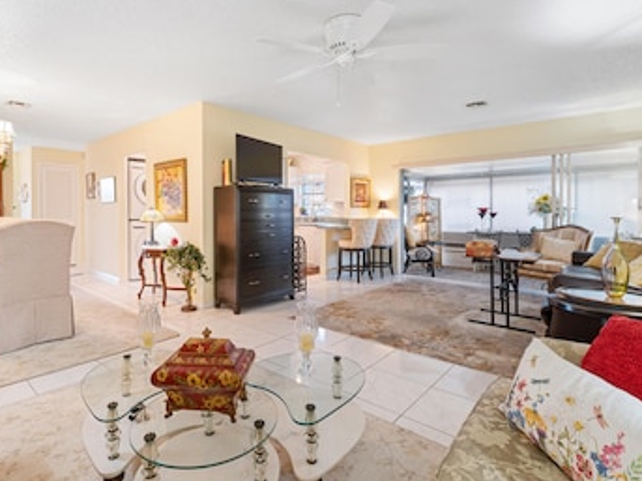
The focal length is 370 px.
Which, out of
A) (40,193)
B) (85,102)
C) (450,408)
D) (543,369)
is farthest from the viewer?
(40,193)

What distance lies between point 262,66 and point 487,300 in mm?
3865

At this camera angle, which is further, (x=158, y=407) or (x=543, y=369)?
(x=158, y=407)

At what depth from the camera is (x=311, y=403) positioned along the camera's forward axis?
1.51 metres

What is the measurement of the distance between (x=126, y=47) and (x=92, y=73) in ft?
2.45

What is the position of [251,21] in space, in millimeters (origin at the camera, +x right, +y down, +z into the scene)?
(-501, -1516, 2406)

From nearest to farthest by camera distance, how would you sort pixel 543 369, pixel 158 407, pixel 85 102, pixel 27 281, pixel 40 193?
pixel 543 369, pixel 158 407, pixel 27 281, pixel 85 102, pixel 40 193

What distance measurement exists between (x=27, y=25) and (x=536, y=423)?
138 inches

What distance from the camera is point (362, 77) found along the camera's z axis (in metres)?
3.55

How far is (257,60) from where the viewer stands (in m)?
3.04

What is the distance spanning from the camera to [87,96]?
12.1 feet

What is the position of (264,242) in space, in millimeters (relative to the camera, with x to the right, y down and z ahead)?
(-735, -3, 4419)

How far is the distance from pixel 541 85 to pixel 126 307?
5187 mm

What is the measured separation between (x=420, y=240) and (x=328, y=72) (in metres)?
4.76

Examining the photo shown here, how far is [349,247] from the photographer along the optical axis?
20.1 ft

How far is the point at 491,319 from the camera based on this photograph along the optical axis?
395 centimetres

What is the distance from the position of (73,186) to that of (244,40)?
560cm

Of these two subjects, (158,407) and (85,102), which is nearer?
(158,407)

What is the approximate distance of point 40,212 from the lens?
20.0 ft

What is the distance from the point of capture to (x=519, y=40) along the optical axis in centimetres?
291

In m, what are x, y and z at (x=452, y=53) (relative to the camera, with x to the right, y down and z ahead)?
(1.05, -1.57, 3.10)

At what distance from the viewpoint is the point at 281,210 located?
462 cm

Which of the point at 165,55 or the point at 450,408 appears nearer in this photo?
the point at 450,408
